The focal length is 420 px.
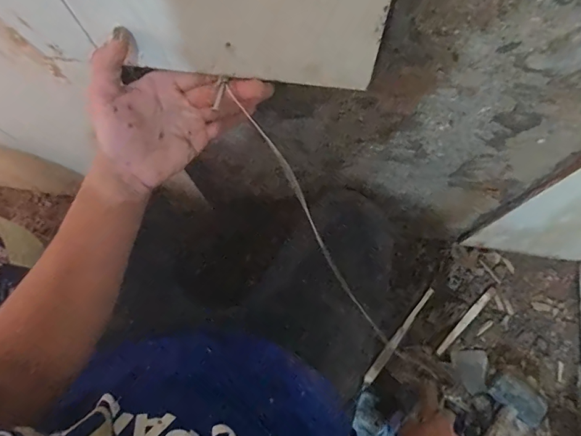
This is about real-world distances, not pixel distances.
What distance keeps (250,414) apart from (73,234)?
284 millimetres

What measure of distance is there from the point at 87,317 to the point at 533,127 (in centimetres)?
49.6

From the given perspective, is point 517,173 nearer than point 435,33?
No

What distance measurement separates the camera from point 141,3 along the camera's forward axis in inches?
12.57

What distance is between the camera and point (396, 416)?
0.732 meters

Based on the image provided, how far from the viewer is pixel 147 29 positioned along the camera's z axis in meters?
0.345

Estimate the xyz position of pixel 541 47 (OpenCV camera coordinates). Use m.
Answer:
(0.195, -0.132, 0.327)

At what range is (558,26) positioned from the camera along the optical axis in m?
0.308

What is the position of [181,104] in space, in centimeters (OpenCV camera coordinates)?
(-10.7, -11.1, 41.2)

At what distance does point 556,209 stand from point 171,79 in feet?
1.769

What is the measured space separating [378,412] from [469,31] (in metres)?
0.650

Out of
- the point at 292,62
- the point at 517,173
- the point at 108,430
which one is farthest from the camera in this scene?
the point at 517,173

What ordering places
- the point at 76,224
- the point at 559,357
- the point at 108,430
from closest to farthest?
the point at 108,430, the point at 76,224, the point at 559,357

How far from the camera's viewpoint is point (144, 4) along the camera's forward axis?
0.320 m

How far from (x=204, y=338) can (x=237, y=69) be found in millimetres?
343

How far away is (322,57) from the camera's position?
13.70 inches

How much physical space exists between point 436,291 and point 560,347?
25.4 centimetres

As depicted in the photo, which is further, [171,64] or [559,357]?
[559,357]

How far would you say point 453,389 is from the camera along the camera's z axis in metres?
0.796

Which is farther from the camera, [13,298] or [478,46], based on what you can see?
[13,298]

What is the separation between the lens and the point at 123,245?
0.426m

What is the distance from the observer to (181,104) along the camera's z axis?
41.2 centimetres

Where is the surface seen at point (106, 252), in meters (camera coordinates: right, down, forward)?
(-0.183, 0.034, 0.420)
